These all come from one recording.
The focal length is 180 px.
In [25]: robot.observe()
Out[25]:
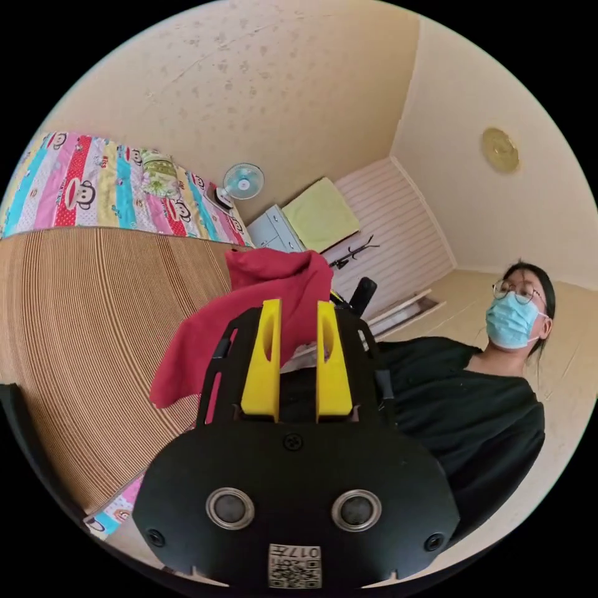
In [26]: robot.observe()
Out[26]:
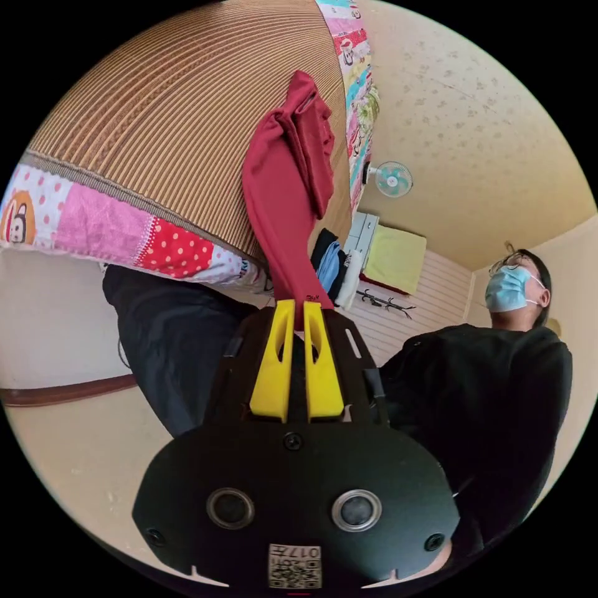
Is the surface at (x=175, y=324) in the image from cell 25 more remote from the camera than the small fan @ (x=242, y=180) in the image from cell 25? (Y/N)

N

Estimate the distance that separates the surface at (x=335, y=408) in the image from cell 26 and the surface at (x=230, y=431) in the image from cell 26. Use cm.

4.0 cm

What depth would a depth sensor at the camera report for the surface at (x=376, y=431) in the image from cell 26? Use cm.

4.8 cm

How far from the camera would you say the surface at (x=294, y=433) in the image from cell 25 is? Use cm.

4.8 cm

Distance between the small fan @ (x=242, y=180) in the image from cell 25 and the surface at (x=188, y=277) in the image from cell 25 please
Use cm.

107.5 cm

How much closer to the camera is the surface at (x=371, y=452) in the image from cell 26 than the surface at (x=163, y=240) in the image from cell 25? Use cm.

60.5 cm

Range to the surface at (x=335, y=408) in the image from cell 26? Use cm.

6.3 cm

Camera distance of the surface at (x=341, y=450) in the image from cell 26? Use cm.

4.4 cm

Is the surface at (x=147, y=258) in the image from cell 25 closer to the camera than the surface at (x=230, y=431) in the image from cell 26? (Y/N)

N

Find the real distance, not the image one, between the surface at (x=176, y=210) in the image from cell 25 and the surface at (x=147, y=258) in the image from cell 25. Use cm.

50.8 cm

